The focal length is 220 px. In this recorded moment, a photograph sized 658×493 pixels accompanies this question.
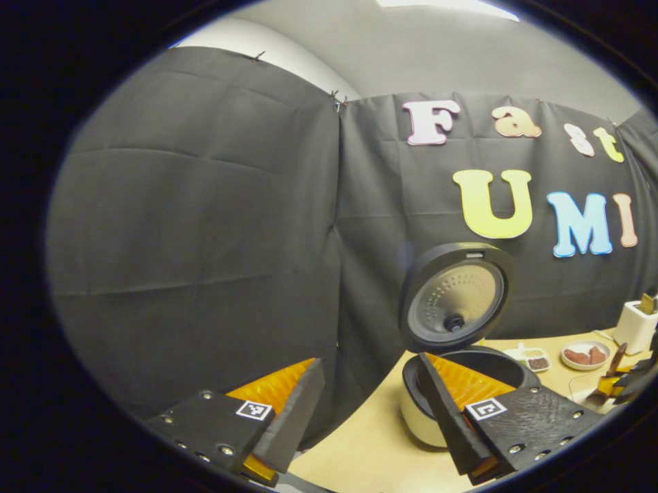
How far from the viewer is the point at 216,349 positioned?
0.521 meters

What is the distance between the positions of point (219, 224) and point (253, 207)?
14.1 cm

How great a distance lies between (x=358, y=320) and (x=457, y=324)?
0.624m

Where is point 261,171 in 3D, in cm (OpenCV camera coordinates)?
(-25.3, -30.1, 72.3)

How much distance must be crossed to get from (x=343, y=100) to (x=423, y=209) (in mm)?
1022

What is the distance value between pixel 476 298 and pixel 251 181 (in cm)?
74.8

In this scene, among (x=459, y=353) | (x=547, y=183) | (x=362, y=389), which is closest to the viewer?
(x=459, y=353)

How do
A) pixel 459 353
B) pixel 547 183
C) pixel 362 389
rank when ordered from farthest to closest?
pixel 362 389 → pixel 547 183 → pixel 459 353

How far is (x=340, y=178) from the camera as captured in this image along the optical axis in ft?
3.395

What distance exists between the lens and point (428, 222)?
80.3 cm

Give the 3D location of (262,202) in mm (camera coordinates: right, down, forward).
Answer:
(-235, -170, 721)

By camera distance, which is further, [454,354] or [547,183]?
[547,183]

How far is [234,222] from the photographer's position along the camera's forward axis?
63.8cm

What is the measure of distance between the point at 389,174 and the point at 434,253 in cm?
71.1

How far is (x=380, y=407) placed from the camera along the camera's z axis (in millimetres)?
377

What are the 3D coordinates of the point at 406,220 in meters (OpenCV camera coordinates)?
(0.316, -0.125, 0.851)

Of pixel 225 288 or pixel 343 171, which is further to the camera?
pixel 343 171

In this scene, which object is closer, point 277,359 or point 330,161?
point 277,359

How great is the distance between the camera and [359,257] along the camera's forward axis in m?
0.934

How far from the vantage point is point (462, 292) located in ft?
1.123

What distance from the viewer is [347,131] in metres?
1.060

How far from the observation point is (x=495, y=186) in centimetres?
67.3

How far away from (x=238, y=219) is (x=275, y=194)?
19.1cm
